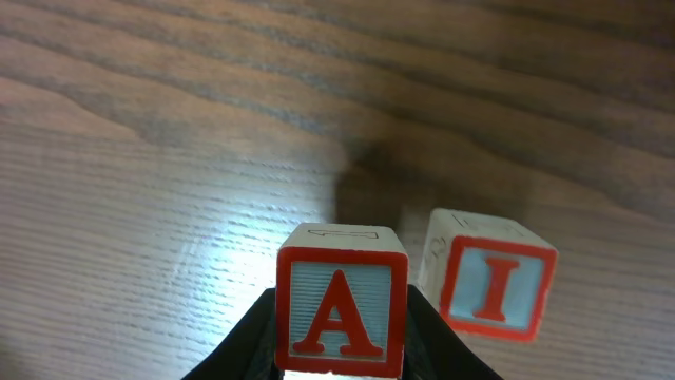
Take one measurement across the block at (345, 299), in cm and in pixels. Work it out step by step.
Real span ≈ 3.0 cm
Edges: (276, 296), (405, 303)
Span in the image = √((405 − 276)² + (303 − 296)²) = 129 px
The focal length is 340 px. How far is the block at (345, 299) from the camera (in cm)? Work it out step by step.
Depth = focal length × real span / span in the image = 340 × 3.0 / 129 = 7.9 cm
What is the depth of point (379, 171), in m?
0.125
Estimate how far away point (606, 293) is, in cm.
12.4
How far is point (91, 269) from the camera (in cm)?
14.3
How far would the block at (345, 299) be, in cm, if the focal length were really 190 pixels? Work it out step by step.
Depth = focal length × real span / span in the image = 190 × 3.0 / 129 = 4.4 cm
